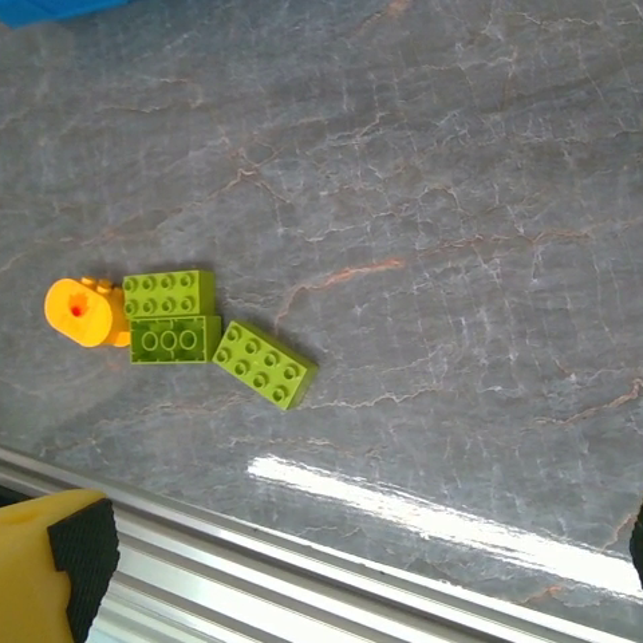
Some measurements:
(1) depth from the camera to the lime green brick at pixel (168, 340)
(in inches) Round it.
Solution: Around 14 in.
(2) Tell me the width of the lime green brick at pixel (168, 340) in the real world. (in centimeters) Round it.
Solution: Something like 3 cm.
